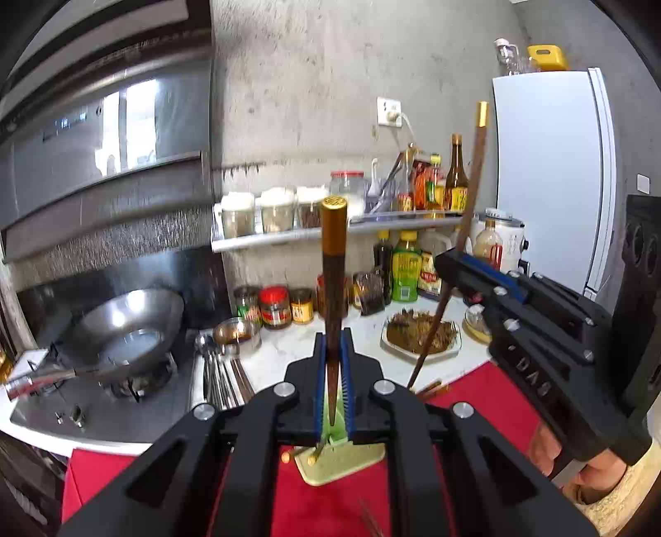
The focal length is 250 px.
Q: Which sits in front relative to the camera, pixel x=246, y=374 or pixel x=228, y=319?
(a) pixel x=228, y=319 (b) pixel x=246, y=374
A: b
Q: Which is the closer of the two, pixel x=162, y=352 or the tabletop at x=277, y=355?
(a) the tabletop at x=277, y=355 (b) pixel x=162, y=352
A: b
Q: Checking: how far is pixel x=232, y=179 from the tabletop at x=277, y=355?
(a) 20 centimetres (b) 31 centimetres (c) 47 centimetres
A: c
